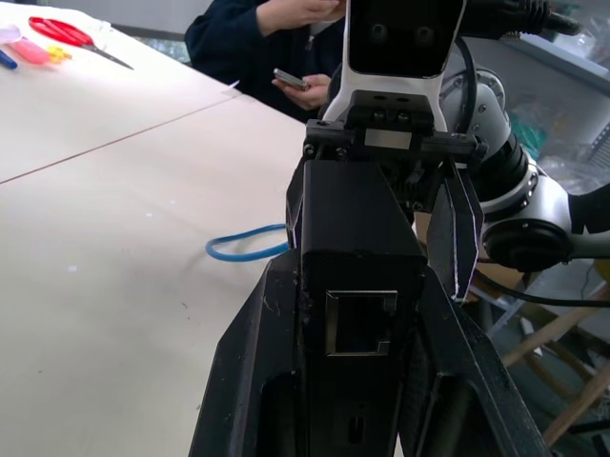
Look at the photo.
Determine whether the spot at (x=160, y=256) is located at a distance greater than 20 in from the camera.
no
Is it the spot at (x=230, y=381) or the spot at (x=325, y=197) that's farther from the camera?
the spot at (x=325, y=197)
How far back from the lens is the spot at (x=68, y=322)?
about 8.2 in
